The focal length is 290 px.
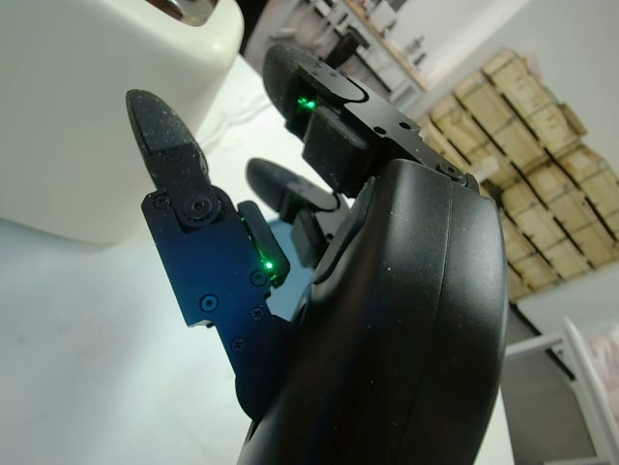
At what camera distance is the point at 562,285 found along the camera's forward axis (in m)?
2.209

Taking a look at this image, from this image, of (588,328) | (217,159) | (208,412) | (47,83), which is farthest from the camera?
(588,328)

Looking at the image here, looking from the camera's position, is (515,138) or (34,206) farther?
(515,138)

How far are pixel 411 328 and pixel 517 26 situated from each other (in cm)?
259.0

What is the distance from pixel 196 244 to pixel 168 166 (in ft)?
0.076

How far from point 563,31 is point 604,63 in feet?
1.091

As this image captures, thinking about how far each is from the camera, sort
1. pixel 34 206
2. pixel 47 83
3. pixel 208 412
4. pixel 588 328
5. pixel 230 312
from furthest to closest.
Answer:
pixel 588 328, pixel 208 412, pixel 34 206, pixel 47 83, pixel 230 312

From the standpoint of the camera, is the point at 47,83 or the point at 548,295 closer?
the point at 47,83

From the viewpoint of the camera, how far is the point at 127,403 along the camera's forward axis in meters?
0.161

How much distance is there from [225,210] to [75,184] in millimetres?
121

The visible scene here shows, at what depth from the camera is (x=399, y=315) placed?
54mm

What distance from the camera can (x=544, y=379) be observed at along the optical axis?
2.053 metres

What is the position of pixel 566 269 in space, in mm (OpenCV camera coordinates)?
(1967, 304, 2135)

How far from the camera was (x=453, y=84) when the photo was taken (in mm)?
2067

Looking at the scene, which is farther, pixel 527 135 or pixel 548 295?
pixel 548 295

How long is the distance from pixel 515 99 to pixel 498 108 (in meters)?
0.098

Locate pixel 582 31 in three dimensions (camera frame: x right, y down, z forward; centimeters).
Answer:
(174.3, -122.1, 171.9)

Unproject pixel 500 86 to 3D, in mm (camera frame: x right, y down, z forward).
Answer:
(1248, -890, 1811)

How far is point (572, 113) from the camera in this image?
1739 mm

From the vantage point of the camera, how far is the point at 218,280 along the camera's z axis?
0.069 m

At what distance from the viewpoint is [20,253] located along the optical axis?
16.4cm

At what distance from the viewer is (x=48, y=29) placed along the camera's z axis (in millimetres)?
100

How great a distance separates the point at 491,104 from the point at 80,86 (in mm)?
2309
